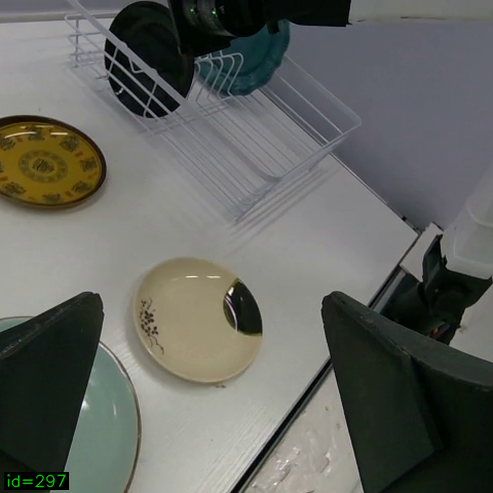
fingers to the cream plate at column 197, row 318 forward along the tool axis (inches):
5.8
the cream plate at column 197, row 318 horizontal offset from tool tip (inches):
1.1 left
